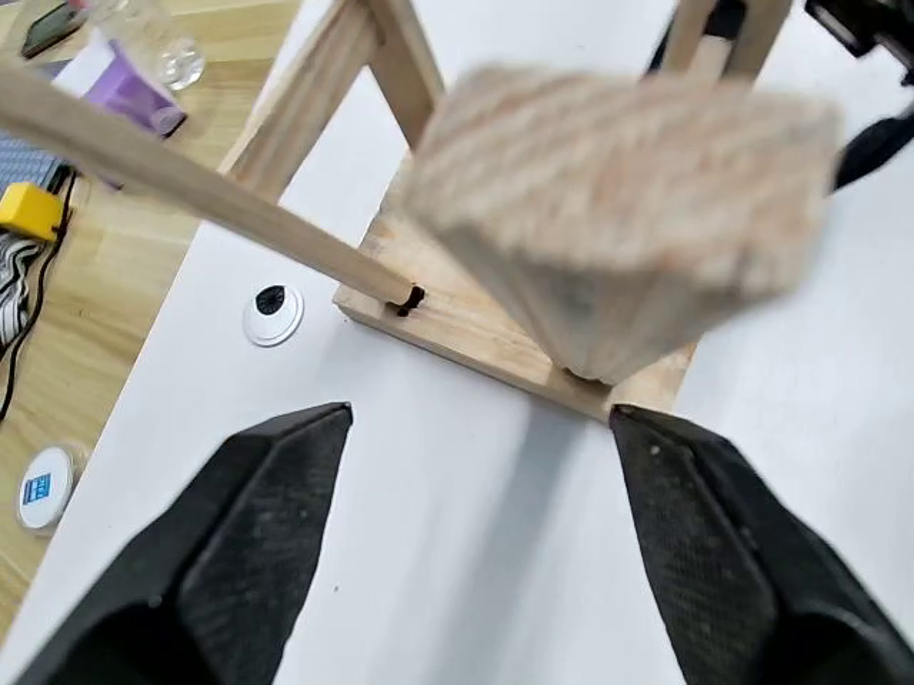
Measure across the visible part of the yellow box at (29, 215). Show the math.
Physical size ~ 5.7 cm
Endpoints: (24, 233), (37, 188)
Apparent size = sqrt((37 - 24)**2 + (233 - 188)**2) = 47 px
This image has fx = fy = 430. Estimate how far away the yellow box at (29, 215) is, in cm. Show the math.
Distance from the camera = focal length * physical size / apparent size = 430 * 5.7 / 47 = 52.1 cm
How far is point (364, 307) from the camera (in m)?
0.301
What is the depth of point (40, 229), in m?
0.508
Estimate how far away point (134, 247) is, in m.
0.470
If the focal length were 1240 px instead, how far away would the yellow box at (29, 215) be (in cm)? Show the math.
Distance from the camera = focal length * physical size / apparent size = 1240 * 5.7 / 47 = 150.4 cm
